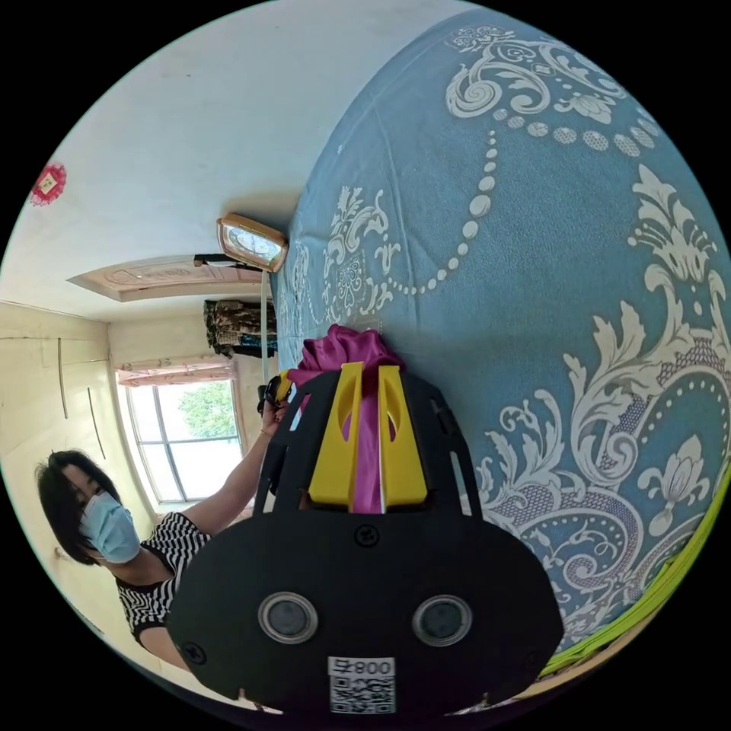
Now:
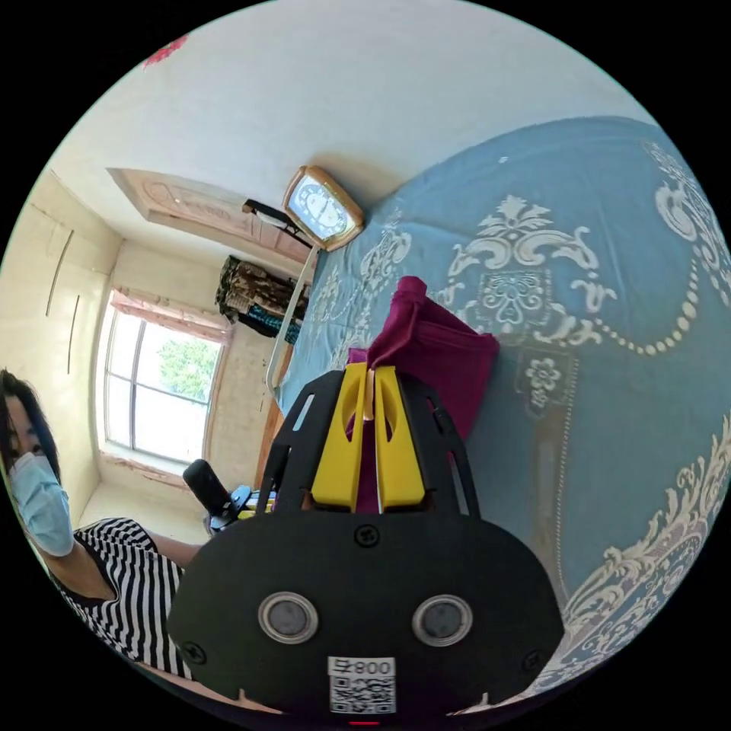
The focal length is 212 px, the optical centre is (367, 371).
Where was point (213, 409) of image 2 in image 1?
[243, 439]
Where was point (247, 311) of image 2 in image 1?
[239, 342]
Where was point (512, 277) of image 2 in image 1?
[347, 267]
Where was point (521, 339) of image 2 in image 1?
[355, 317]
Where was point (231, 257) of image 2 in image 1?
[207, 302]
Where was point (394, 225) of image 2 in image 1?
[299, 240]
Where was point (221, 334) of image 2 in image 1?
[226, 371]
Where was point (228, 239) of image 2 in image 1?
[197, 288]
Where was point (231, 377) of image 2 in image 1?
[249, 404]
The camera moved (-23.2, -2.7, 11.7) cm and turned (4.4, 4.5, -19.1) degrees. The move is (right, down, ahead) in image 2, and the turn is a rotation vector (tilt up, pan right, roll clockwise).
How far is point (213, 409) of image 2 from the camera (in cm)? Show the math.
Same point in image 1: (243, 439)
Lens distortion: too large to triangulate
Estimated depth ≈ 298.7 cm
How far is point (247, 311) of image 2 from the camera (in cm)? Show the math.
Same point in image 1: (239, 342)
Lens distortion: too large to triangulate
Estimated depth ≈ 235.1 cm
